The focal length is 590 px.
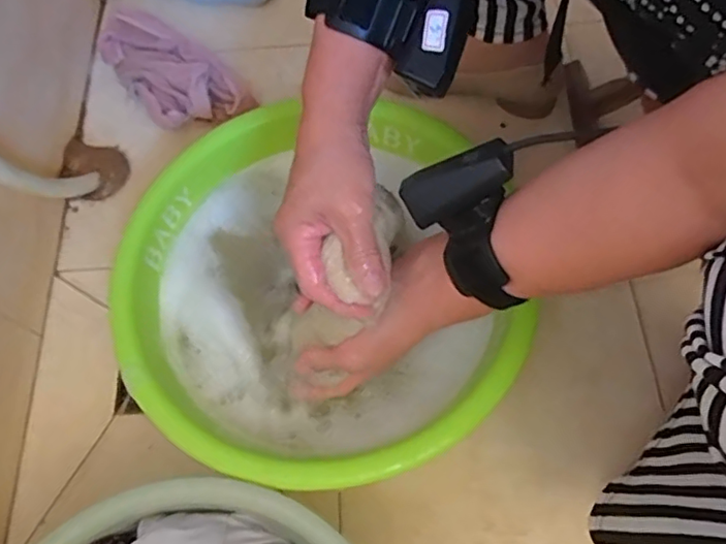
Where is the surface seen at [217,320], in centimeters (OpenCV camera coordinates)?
(-13.1, 4.4, 52.7)

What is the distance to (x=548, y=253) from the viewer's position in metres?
0.328

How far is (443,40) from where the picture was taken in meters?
0.365

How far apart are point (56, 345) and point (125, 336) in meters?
0.174

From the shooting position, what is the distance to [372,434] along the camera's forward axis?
1.595 feet

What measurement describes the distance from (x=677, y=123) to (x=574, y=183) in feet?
0.210

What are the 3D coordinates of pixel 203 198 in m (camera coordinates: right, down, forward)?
(-0.152, -0.070, 0.563)

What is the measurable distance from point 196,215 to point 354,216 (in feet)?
0.767

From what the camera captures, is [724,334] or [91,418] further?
[91,418]

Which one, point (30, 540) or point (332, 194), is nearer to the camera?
point (332, 194)

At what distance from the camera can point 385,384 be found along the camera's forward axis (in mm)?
499

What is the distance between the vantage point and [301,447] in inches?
19.33

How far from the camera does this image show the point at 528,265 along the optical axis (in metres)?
0.342

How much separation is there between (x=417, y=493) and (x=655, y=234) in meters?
0.341

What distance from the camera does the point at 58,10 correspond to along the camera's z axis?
678mm

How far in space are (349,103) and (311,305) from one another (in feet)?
0.518

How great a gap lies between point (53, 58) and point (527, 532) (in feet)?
2.279

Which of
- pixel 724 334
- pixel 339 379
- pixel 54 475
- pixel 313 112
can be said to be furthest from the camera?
pixel 54 475

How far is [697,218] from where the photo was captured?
10.49 inches

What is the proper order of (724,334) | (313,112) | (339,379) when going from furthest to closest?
(339,379), (313,112), (724,334)

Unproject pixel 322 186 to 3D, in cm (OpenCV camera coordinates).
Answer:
(-2.6, -5.5, 37.9)

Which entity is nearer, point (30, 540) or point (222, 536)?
point (222, 536)

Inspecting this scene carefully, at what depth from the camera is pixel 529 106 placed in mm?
705
